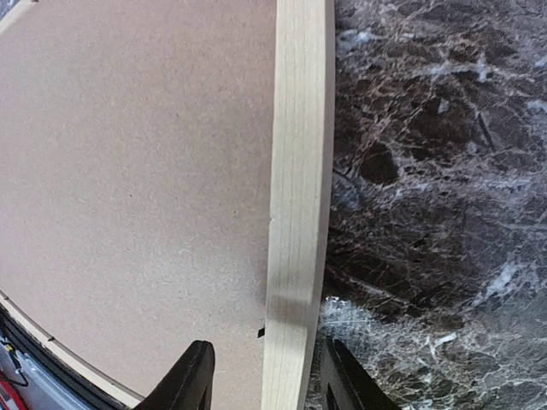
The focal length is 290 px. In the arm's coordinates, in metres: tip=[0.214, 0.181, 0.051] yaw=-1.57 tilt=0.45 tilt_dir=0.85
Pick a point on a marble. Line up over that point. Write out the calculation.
Marble: pixel (436, 275)
Spot straight below the gripper: (282, 327)
Offset right in the picture ≈ 0.062 m
Offset up in the picture ≈ 0.019 m
Picture right, in the arm's axes = (cos(yaw), sin(yaw)) = (cos(-1.57), sin(-1.57)) = (0.001, -1.000)
Picture up, in the arm's axes = (-sin(yaw), cos(yaw)) = (1.000, 0.001)
Move = offset right * picture right + offset up * picture up = 0.062 * (0.001, -1.000) + 0.019 * (1.000, 0.001) = (0.019, -0.062) m
Goal = tip + move = (0.214, 0.181) + (0.019, -0.062) = (0.233, 0.119) m
Length of the move = sqrt(0.019^2 + (-0.062)^2) = 0.065 m
Already lined up (within 0.02 m)? 0.065 >= 0.02, so no
